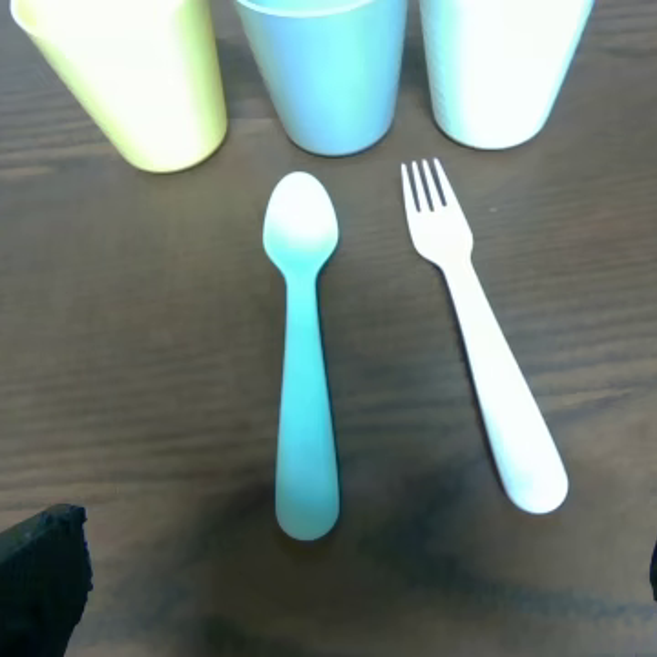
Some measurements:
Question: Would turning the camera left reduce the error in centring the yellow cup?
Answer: Yes.

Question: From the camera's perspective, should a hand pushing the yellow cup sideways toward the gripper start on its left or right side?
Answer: Left.

